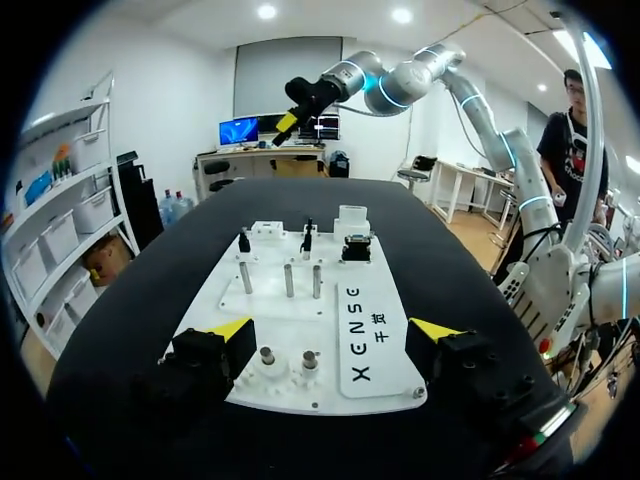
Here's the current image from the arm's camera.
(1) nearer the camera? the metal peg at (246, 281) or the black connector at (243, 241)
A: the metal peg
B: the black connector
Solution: A
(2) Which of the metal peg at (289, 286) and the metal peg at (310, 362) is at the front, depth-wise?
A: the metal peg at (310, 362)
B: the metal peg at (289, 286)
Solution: A
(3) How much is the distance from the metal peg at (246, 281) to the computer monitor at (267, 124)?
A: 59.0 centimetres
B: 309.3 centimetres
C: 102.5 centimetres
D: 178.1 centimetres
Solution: B
